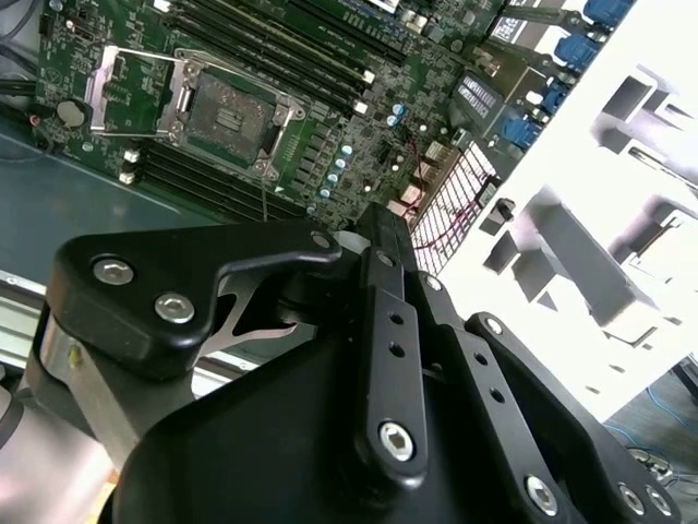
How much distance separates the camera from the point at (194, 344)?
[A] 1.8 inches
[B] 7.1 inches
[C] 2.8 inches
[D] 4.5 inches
C
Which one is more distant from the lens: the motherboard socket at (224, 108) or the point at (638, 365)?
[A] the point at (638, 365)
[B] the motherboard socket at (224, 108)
A
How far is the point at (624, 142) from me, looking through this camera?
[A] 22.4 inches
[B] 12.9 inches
B
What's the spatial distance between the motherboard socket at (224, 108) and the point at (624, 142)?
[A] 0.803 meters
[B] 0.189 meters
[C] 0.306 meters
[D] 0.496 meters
C
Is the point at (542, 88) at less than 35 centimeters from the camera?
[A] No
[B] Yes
B
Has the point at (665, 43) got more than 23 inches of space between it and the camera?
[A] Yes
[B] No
B
